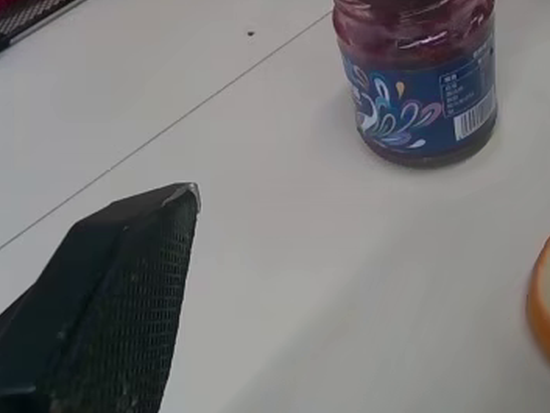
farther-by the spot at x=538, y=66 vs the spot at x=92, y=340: 19.1 centimeters
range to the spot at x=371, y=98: 21.8 centimeters
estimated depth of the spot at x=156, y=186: 27.8 centimeters
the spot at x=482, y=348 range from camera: 19.0 centimeters
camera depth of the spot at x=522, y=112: 24.4 centimeters
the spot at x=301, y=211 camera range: 24.6 centimeters
